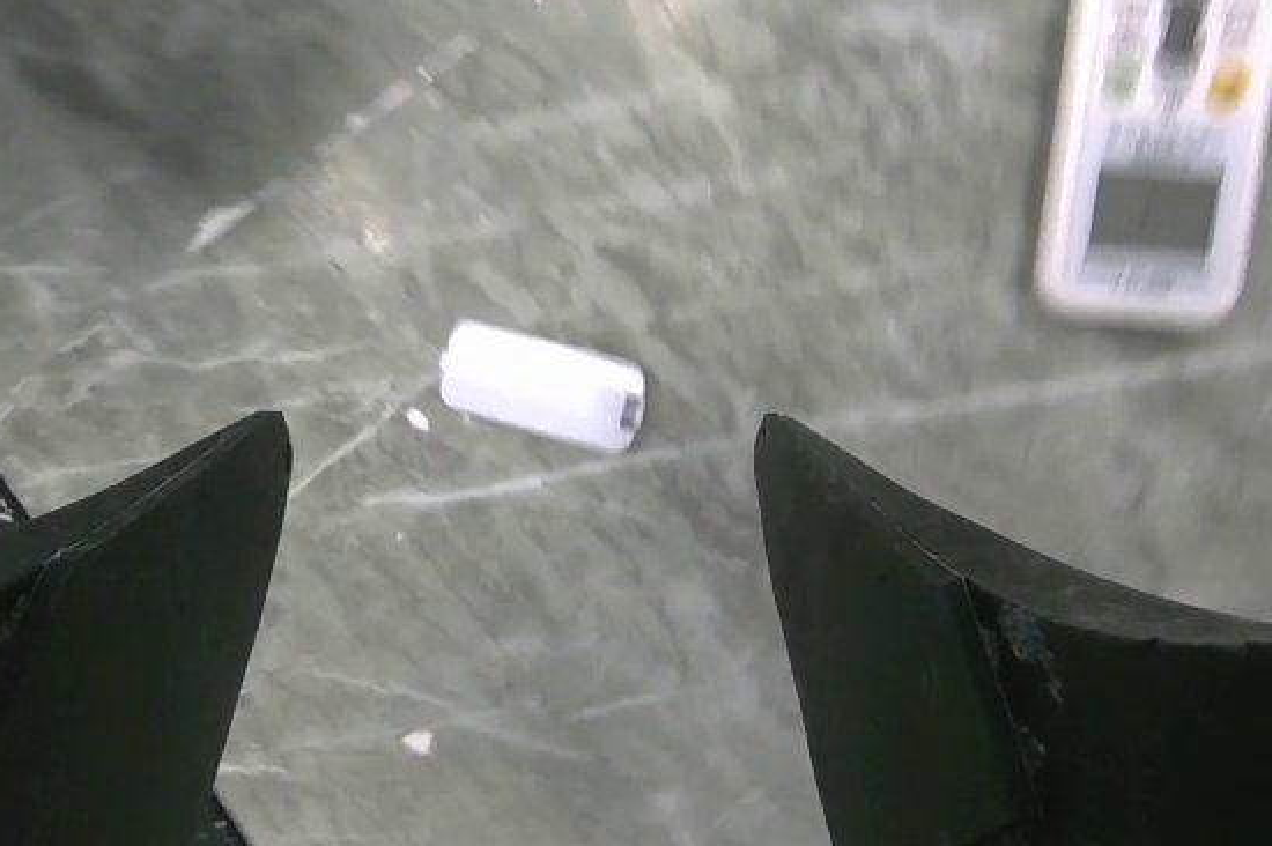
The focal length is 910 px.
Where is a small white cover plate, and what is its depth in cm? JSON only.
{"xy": [544, 384], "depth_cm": 27.1}
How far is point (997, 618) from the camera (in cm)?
7.0
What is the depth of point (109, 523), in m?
0.10
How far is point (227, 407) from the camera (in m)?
0.29
